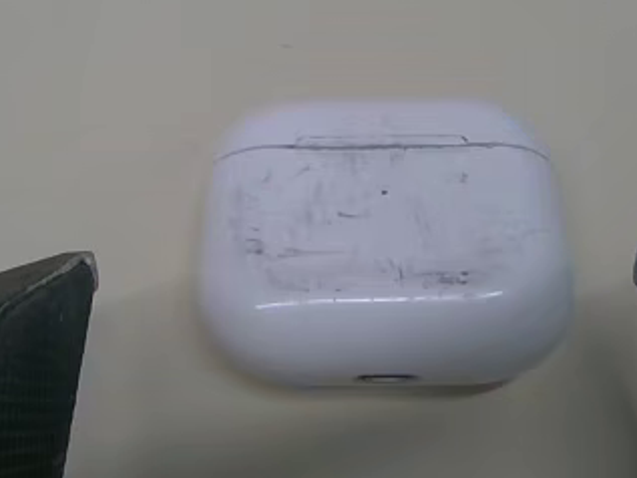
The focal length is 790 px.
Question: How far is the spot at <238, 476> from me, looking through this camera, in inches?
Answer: roughly 4.1 inches

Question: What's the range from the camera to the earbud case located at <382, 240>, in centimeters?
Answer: roughly 9.9 centimeters

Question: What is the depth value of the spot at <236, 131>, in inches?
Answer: roughly 4.5 inches

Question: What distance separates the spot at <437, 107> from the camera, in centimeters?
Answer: roughly 11.2 centimeters

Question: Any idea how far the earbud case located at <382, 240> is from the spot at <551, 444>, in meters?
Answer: roughly 0.036 meters

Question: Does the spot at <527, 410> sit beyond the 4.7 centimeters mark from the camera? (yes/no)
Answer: yes

